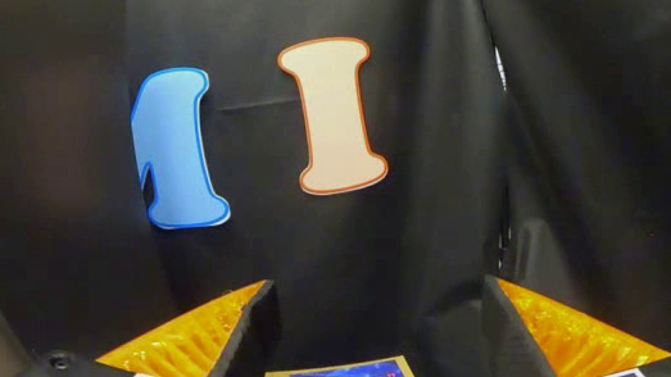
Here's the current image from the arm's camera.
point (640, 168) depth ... 0.42 m
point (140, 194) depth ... 0.48 m
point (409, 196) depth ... 0.82 m
